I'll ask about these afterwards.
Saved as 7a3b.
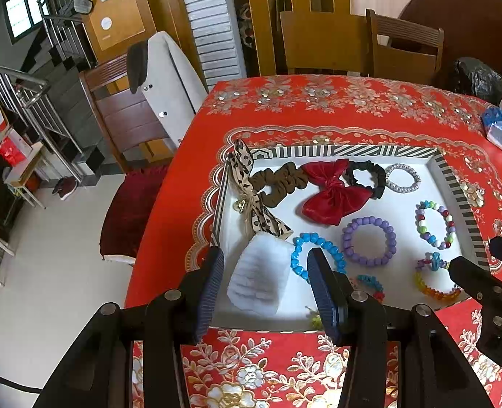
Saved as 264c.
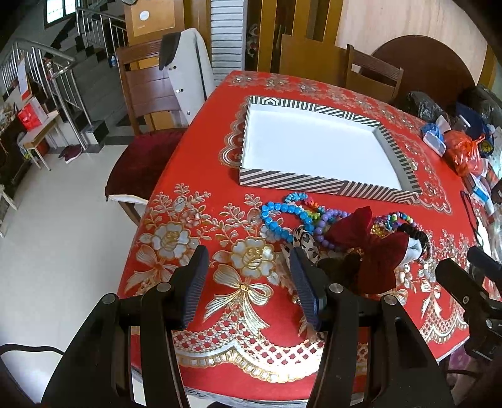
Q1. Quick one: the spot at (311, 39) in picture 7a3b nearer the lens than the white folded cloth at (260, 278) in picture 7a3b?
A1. no

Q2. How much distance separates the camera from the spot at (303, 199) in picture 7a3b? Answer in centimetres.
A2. 28

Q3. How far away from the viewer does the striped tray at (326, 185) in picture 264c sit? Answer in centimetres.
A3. 25

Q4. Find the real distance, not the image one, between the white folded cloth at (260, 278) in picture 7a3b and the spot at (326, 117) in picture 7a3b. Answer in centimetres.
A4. 32

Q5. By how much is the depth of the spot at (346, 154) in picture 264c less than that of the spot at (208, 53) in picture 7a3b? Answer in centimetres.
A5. 54

